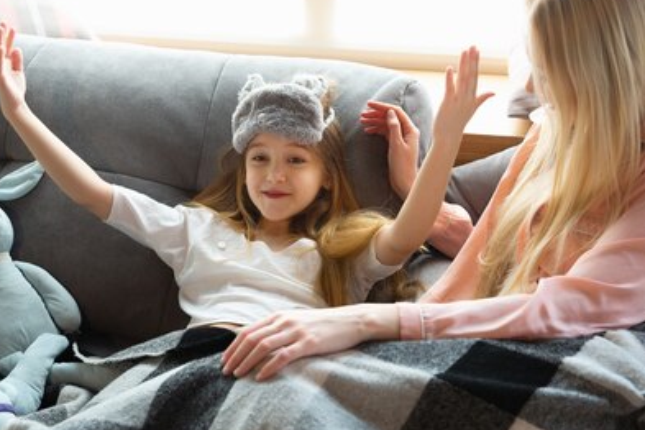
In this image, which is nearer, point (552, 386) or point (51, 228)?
point (552, 386)

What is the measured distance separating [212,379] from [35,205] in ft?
2.42

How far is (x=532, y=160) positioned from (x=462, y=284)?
23 cm

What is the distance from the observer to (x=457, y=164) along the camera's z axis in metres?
2.28

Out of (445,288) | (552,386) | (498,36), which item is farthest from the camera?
(498,36)

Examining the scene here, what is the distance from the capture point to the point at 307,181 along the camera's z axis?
6.36 feet

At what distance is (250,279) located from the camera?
1942mm

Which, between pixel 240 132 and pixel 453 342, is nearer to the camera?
pixel 453 342

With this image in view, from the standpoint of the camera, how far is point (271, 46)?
2.77 metres

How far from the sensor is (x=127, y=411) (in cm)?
156

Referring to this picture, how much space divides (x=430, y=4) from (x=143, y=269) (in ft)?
3.28

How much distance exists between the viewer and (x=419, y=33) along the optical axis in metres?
2.67

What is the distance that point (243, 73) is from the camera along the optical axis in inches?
83.2

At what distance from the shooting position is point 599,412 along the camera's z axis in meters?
1.42

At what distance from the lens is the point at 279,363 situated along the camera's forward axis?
1535 millimetres

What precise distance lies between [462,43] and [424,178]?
37.9 inches

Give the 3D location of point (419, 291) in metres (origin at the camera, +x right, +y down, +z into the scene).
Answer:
(0.17, 0.13, 1.93)

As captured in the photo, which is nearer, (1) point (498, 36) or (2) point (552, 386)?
(2) point (552, 386)

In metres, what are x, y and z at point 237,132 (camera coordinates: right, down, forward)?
(-0.15, -0.14, 1.96)

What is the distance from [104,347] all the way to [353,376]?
756 mm

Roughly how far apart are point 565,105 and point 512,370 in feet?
1.34

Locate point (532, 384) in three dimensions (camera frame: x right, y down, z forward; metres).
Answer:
(0.27, 0.22, 1.46)

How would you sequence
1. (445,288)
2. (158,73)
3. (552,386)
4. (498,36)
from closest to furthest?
1. (552,386)
2. (445,288)
3. (158,73)
4. (498,36)
